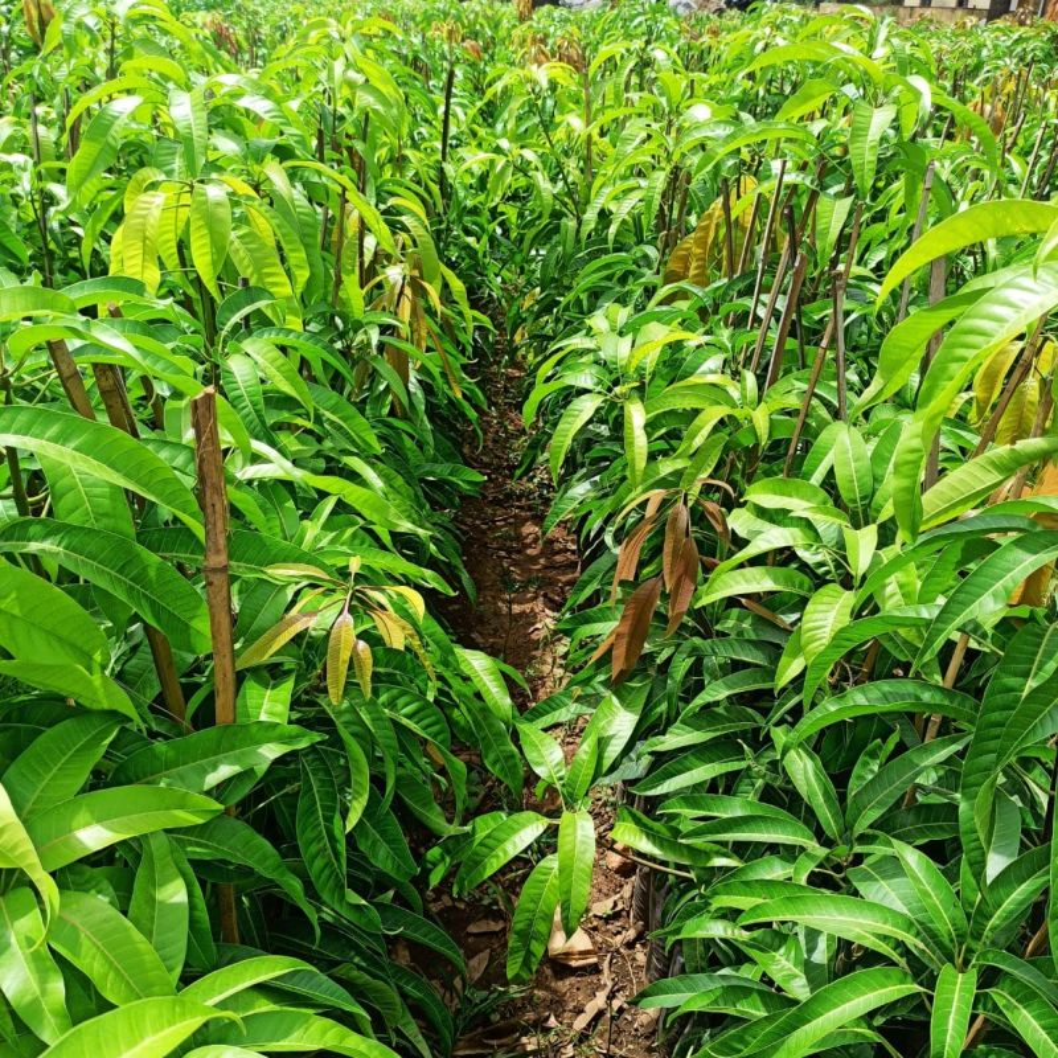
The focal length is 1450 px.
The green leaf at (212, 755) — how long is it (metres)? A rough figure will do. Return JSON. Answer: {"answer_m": 0.2}
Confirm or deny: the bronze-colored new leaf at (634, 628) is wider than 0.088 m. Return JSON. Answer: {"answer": false}
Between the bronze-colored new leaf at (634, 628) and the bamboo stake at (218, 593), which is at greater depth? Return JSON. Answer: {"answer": "bronze-colored new leaf"}
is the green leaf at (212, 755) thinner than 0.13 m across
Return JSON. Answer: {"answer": true}
